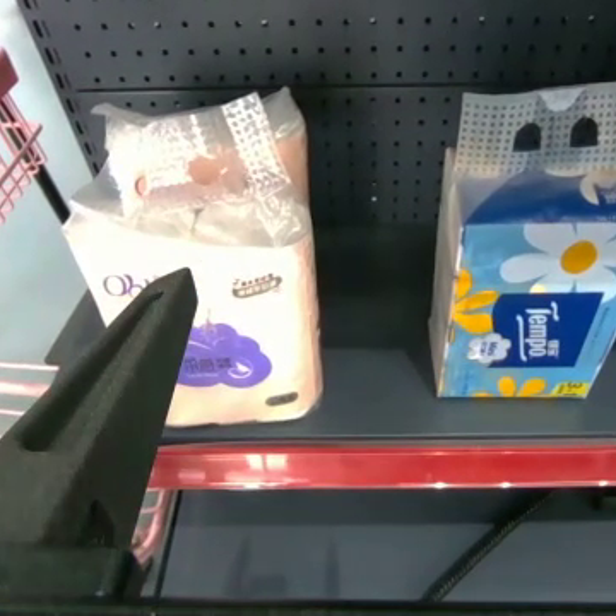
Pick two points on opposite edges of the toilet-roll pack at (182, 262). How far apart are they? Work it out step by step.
Physical size ≈ 15.3 cm
Edges: (82, 269), (312, 253)
Size in the image = √((312 - 82)² + (269 - 253)²) = 231 px
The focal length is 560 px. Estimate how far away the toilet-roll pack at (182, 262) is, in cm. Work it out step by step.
Distance = focal length · physical size / size in the image = 560 · 15.3 / 231 = 37.1 cm
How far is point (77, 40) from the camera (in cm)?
51.2
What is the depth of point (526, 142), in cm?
38.3
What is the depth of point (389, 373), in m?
0.52
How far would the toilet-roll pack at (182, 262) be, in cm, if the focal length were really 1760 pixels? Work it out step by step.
Distance = focal length · physical size / size in the image = 1760 · 15.3 / 231 = 116.6 cm
